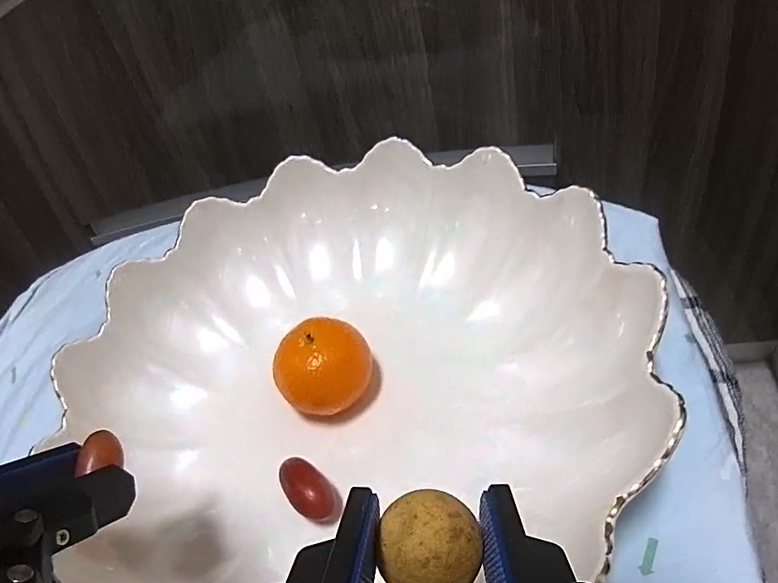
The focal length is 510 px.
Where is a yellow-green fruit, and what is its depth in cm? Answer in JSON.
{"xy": [427, 527], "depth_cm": 10.3}
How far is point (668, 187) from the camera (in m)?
0.499
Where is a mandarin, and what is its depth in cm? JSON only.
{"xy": [321, 359], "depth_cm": 22.1}
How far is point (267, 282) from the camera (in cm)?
29.0
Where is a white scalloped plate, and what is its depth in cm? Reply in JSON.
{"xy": [510, 337], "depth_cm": 24.9}
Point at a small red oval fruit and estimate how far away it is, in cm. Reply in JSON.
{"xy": [312, 493], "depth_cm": 20.1}
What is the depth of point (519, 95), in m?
0.431
